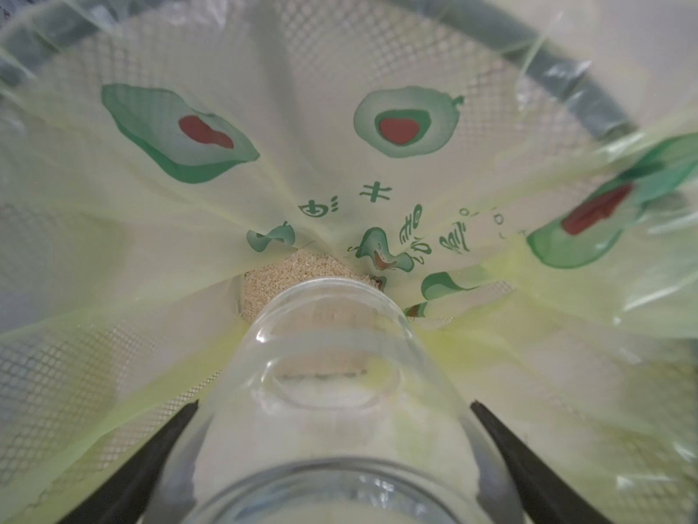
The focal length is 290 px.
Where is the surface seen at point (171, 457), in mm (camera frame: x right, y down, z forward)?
(-43, 45, 71)

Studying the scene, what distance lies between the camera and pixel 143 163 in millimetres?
102

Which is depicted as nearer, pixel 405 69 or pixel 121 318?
pixel 405 69

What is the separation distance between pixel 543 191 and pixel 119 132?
0.13 metres

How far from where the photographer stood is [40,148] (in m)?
0.08

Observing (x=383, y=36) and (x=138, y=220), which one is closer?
(x=383, y=36)

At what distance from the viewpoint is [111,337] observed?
0.14 meters

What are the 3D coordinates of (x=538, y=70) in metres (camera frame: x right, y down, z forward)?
(0.047, -0.045, 0.074)

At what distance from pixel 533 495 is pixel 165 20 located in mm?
139

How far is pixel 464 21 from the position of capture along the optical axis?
0.234 ft

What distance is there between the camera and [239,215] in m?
0.16

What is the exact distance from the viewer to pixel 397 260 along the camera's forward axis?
189 millimetres

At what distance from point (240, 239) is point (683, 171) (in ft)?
0.62

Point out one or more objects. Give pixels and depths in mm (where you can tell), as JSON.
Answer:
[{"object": "liner", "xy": [56, 191], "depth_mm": 90}, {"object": "rice", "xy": [283, 281]}, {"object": "bin", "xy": [577, 77], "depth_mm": 72}, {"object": "open jar", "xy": [329, 344]}]

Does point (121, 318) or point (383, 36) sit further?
point (121, 318)

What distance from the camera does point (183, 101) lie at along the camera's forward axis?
3.54 inches

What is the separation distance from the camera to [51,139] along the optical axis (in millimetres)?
79
